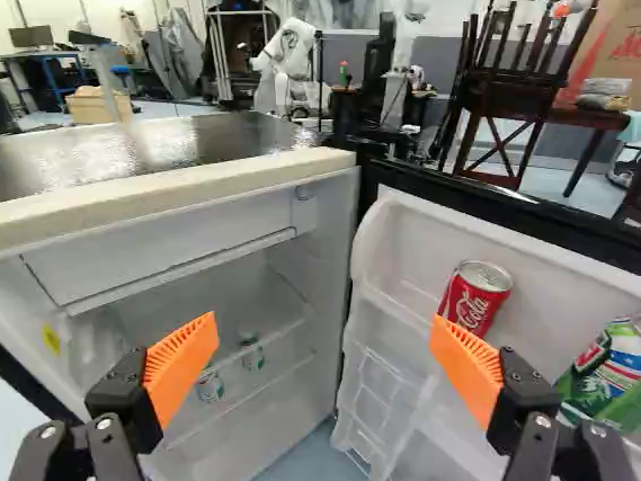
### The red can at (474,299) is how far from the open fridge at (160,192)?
325 mm

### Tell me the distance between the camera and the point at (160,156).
341 mm

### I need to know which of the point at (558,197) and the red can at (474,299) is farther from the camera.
The point at (558,197)

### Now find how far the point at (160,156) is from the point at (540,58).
2422 mm

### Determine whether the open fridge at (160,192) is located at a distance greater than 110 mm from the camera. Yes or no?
Yes

